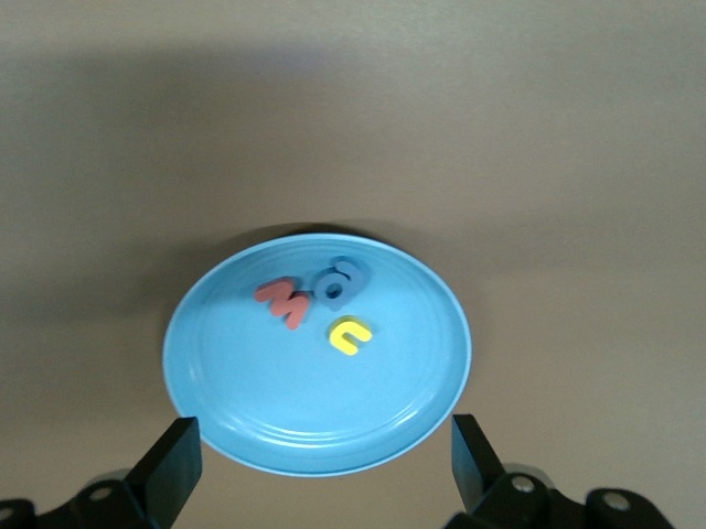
(1) fingertips—the blue plate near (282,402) distance? (in cm) Return JSON.
Solution: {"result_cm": 16}
